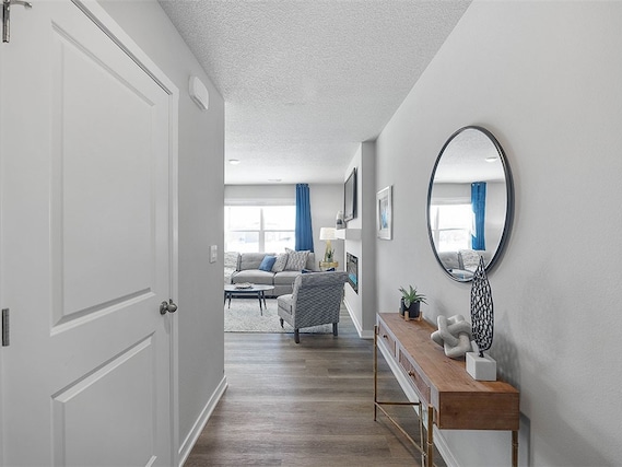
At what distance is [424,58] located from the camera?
2094mm

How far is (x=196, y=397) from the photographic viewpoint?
79.4 inches

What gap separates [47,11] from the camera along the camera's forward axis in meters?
0.85

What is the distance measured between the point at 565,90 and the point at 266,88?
1961 mm

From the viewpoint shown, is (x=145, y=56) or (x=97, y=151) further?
(x=145, y=56)

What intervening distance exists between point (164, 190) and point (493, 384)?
161 centimetres

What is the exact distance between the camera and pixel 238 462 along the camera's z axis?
1811mm

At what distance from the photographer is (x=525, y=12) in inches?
48.3

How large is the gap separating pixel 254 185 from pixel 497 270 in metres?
6.60

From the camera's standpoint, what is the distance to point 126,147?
122 cm

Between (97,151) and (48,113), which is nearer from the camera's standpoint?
(48,113)

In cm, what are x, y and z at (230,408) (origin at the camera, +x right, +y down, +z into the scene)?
(-59, 128, 234)

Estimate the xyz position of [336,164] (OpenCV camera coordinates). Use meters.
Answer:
(0.41, -1.14, 5.36)

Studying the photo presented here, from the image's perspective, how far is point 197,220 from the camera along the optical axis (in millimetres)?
2015

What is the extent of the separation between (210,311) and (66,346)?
4.62ft

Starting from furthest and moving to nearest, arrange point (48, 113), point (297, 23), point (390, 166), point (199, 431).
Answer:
point (390, 166) > point (199, 431) > point (297, 23) > point (48, 113)

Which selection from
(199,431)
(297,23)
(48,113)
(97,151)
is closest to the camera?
(48,113)

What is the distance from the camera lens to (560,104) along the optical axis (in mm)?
1068

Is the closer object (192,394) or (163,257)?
(163,257)

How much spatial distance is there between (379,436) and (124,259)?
1.86 meters

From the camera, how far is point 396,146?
3026 millimetres

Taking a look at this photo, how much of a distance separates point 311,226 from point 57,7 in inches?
260

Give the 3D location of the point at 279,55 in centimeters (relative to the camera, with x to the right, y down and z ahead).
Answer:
(-20, -111, 201)
